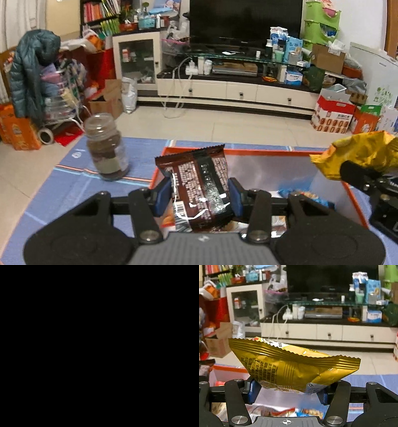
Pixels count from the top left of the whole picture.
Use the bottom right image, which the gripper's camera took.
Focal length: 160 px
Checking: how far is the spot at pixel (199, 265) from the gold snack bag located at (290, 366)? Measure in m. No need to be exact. They're about 2.5 m apart.
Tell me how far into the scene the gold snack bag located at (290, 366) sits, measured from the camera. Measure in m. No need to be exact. It's roughly 0.1 m from the lens.
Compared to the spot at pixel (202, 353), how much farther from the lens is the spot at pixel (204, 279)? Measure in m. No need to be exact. The gap is 0.5 m.
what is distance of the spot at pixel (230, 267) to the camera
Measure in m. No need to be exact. It's about 1.8 m away.
